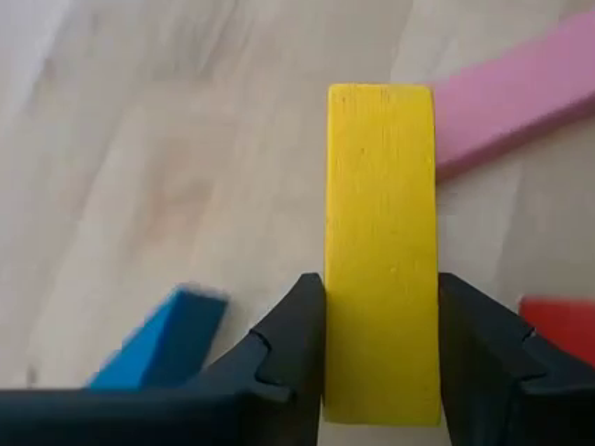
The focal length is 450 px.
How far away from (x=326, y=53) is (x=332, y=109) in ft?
0.200

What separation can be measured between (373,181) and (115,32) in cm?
13.8

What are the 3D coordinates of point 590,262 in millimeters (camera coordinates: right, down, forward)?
(80, 11, 118)

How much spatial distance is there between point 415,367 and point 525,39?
111mm

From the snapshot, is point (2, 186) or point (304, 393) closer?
point (304, 393)

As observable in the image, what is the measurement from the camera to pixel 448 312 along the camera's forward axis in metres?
0.084

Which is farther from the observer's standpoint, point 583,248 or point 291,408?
point 583,248

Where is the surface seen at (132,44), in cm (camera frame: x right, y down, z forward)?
(-6.4, -7.0, 18.0)

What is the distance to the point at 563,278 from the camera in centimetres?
11.9

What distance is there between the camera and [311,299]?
0.091 meters

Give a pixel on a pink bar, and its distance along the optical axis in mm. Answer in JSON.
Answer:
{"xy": [548, 84], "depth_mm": 120}

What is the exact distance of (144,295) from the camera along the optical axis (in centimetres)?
15.1

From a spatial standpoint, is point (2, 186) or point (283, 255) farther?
point (2, 186)

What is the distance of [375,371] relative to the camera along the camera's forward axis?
9.1cm

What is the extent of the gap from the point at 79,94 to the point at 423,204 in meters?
0.146

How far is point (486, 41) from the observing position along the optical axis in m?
0.142

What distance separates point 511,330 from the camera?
7.3 cm

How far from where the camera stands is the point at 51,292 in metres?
0.161

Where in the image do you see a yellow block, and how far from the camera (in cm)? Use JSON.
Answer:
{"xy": [381, 235], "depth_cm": 9.7}
